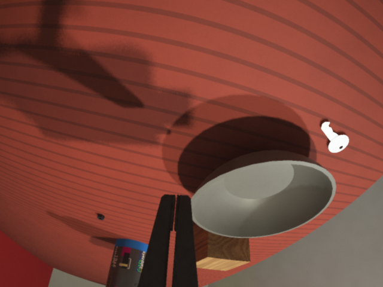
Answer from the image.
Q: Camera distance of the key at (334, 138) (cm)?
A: That's 13.3 centimeters.
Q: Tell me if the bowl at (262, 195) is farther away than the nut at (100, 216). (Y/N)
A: N.
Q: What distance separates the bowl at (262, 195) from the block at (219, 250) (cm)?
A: That's roughly 7.3 centimeters.
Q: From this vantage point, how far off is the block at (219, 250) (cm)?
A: About 19.2 centimeters from the camera.
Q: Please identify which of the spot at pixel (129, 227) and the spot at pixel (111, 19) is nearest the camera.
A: The spot at pixel (111, 19) is closest.
